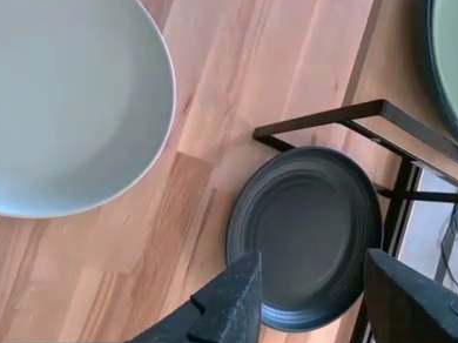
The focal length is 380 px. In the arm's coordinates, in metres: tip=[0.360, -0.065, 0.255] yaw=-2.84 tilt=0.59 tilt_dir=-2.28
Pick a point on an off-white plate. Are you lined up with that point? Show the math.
Off-white plate: pixel (36, 78)
Where the gripper would land: (145, 206)
Error right in the image ≈ -0.080 m
Error up in the image ≈ 0.101 m
Image right, in the arm's axes = (cos(yaw), sin(yaw)) = (cos(-2.84), sin(-2.84)) = (-0.955, -0.297)
Image up, in the arm's axes = (-sin(yaw), cos(yaw)) = (0.297, -0.955)
Move = error right · image right + error up · image up = -0.080 · (-0.955, -0.297) + 0.101 · (0.297, -0.955) = (0.106, -0.073) m
Goal = tip + move = (0.360, -0.065) + (0.106, -0.073) = (0.466, -0.138) m
Distance to move = √(0.106² + (-0.073)²) = 0.129 m
Lined up (within 0.02 m)? 0.129 ≥ 0.02, so no
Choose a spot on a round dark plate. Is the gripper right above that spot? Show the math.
Round dark plate: pixel (305, 214)
Where the gripper would land: (145, 206)
Error right in the image ≈ 0.168 m
Error up in the image ≈ -0.013 m
Image right, in the arm's axes = (cos(yaw), sin(yaw)) = (cos(-2.84), sin(-2.84)) = (-0.955, -0.297)
Image up, in the arm's axes = (-sin(yaw), cos(yaw)) = (0.297, -0.955)
Move = error right · image right + error up · image up = 0.168 · (-0.955, -0.297) + (-0.013) · (0.297, -0.955) = (-0.164, -0.037) m
Goal = tip + move = (0.360, -0.065) + (-0.164, -0.037) = (0.196, -0.102) m
Distance to move = √((-0.164)² + (-0.037)²) = 0.168 m
Lined up (within 0.02 m)? 0.168 ≥ 0.02, so no
